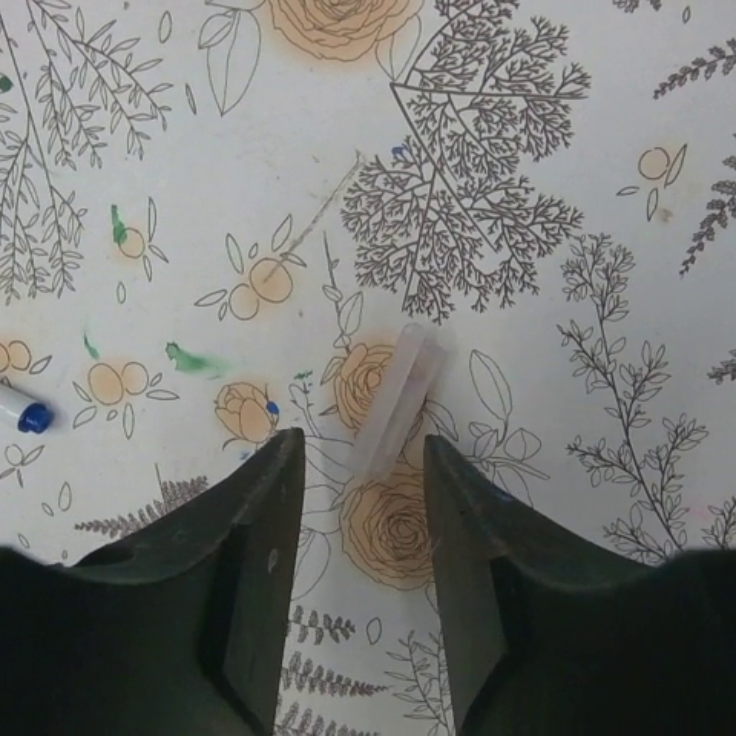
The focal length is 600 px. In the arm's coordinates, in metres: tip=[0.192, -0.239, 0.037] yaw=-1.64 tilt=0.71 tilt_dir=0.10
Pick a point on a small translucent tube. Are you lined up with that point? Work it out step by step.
Small translucent tube: at (416, 364)
Going straight down, the gripper lands at: (374, 424)
Offset right in the picture ≈ 0.012 m
Offset up in the picture ≈ 0.018 m
Picture right, in the arm's axes = (cos(yaw), sin(yaw)) = (cos(-1.64), sin(-1.64)) = (-0.069, -0.998)
Picture up, in the arm's axes = (-sin(yaw), cos(yaw)) = (0.998, -0.069)
Move = offset right × picture right + offset up × picture up = 0.012 × (-0.069, -0.998) + 0.018 × (0.998, -0.069) = (0.017, -0.013) m
New position = tip + move = (0.192, -0.239) + (0.017, -0.013) = (0.209, -0.252) m
Length of the move = √(0.017² + (-0.013)²) = 0.021 m
Lined up (within 0.02 m)? 0.021 ≥ 0.02, so no
